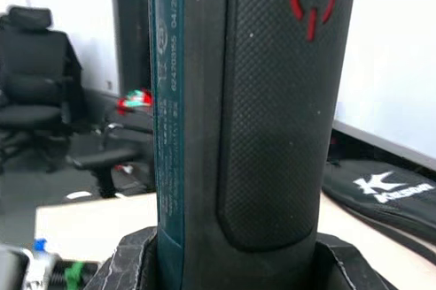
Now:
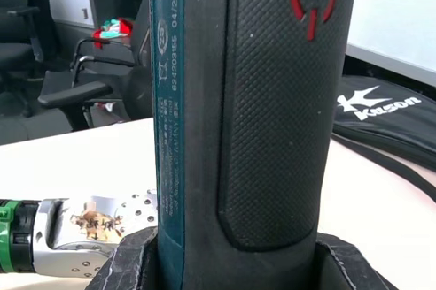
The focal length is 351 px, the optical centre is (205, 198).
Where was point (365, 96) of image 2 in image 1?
[382, 180]
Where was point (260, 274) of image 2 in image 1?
on the gripper
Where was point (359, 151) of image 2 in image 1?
[380, 231]
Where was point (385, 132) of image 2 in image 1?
[403, 214]
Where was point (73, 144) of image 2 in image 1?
[120, 209]
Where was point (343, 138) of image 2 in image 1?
[365, 217]
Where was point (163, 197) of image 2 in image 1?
on the gripper
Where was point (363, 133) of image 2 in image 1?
[384, 214]
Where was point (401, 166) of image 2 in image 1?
[421, 247]
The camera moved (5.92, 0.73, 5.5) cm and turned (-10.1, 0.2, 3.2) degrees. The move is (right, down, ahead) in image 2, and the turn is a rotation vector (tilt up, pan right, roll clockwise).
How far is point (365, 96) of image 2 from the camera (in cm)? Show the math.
In image 1: (382, 180)
Lens distortion: small
Corrected for the turn = (382, 180) rotated by (10.1, -0.2, -3.2) degrees = (382, 107)
Disparity in x = 382 - 365 = 17 px
Pixels from centre = 382 - 205 = 177 px
Depth = (focal length * move right - pixels from centre * move ahead) / disparity = (351 * 5.92 - 177 * 5.5) / 17 = (2077.92 - 973.5) / 17 = 1104.42 / 17 = 65.0 cm
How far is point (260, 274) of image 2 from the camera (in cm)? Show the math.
In image 1: it moves with the camera, so can't triangulate
Depth ≈ 7.1 cm
